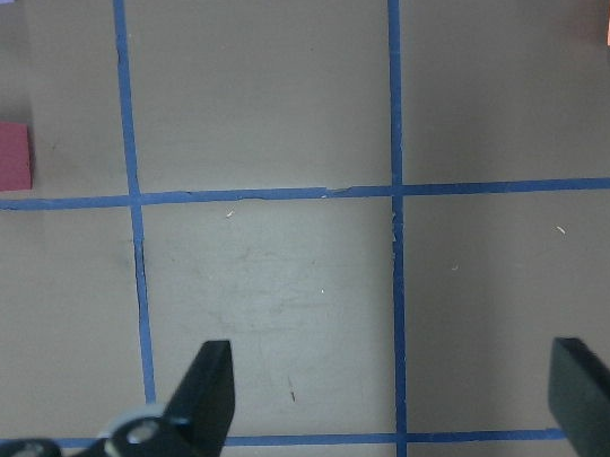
how far r the fingers from the pink-red block seen at (6, 144)
Roughly 440 millimetres.
